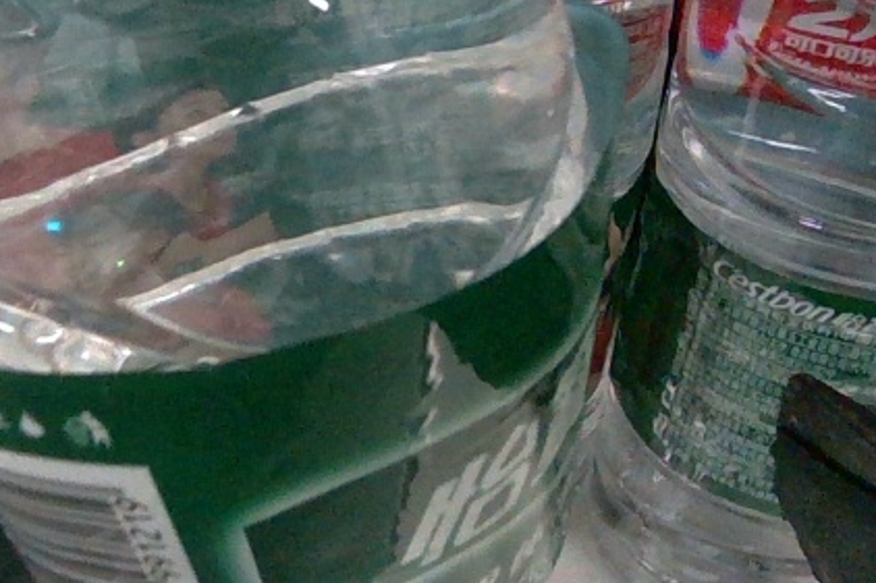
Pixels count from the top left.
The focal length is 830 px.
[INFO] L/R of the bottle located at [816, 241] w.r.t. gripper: right
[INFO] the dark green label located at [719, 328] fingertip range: 59 mm
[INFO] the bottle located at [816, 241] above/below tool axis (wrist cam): up by 10 mm
